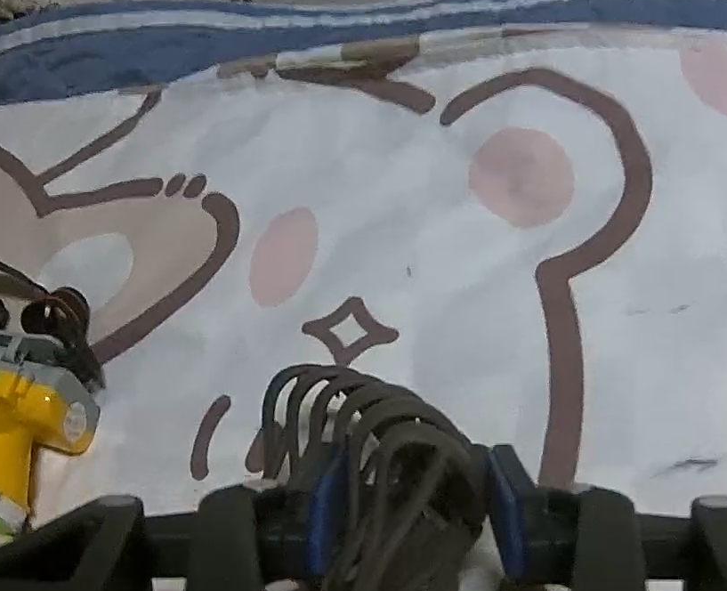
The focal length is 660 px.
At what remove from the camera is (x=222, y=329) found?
0.896 feet

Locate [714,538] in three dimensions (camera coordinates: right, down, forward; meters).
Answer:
(0.046, 0.032, 0.075)

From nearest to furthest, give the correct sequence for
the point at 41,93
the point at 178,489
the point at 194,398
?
the point at 178,489 < the point at 194,398 < the point at 41,93

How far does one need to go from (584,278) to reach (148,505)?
186 millimetres

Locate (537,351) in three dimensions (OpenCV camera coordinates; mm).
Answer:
(61, 20, 228)

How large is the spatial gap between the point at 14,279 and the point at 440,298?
226 mm

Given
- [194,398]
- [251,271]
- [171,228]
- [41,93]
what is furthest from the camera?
[41,93]

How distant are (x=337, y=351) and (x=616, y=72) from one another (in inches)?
6.69

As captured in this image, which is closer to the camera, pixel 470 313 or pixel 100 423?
pixel 470 313

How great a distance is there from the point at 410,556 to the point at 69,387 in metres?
0.179

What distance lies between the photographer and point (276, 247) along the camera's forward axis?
28.6 centimetres

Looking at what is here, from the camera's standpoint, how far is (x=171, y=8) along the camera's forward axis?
401mm

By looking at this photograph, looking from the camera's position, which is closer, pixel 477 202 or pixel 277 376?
pixel 277 376

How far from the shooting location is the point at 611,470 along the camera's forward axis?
0.647 ft

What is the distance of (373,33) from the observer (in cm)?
36.6

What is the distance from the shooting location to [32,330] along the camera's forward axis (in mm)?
267

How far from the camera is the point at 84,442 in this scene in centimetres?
26.2

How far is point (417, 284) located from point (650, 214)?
0.095m

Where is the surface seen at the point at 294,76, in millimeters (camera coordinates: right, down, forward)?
(-37, -113, 328)

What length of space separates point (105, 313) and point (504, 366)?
18.5cm

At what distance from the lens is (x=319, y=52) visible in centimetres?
32.1

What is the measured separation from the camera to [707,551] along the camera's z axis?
74 mm

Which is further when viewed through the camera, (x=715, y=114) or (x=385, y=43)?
(x=385, y=43)
